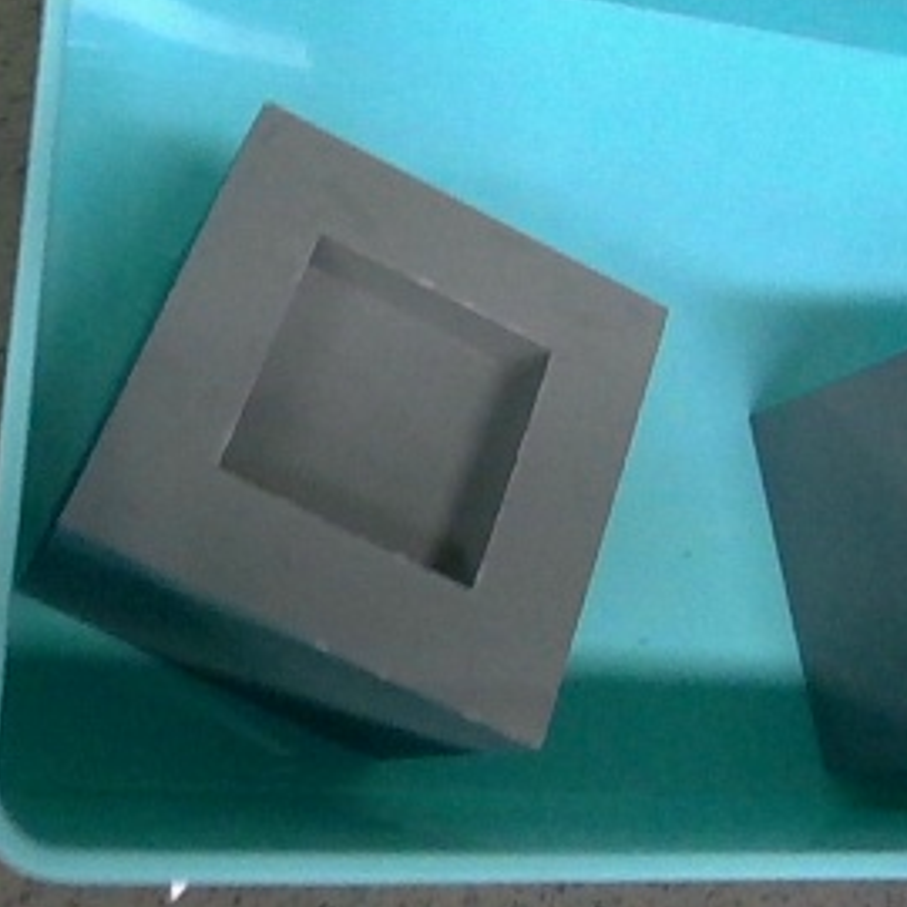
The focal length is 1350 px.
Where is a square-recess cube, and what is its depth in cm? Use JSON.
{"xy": [340, 505], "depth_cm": 23.6}
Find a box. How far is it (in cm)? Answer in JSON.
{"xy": [861, 52], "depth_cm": 41.3}
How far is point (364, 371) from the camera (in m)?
0.249
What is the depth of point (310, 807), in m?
0.252
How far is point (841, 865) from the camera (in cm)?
21.1
